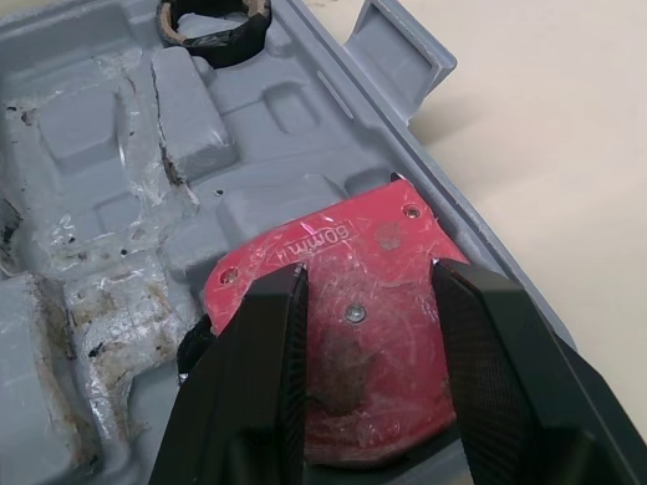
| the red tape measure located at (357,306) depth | 10.9 centimetres |
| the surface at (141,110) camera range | 16.9 centimetres |
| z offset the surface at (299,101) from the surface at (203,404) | 9.7 centimetres |
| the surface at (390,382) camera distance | 9.9 centimetres |
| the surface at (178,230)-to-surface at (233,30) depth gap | 3.9 centimetres |
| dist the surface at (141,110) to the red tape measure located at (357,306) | 11.1 centimetres |
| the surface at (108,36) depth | 19.3 centimetres |
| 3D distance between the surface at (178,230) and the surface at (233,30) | 8.3 centimetres |
